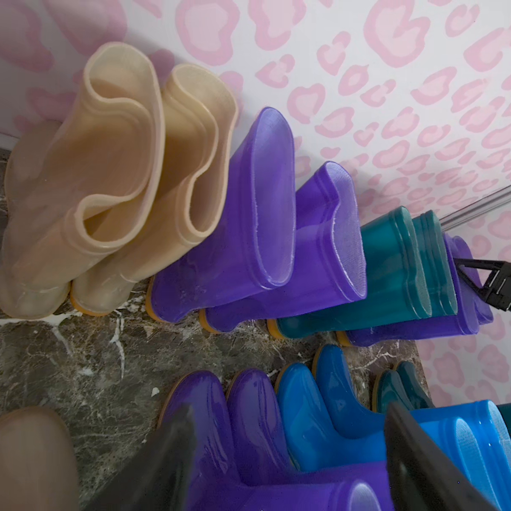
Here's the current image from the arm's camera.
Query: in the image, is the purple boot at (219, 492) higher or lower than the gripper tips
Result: lower
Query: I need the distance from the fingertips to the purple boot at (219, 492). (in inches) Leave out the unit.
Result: 10.8
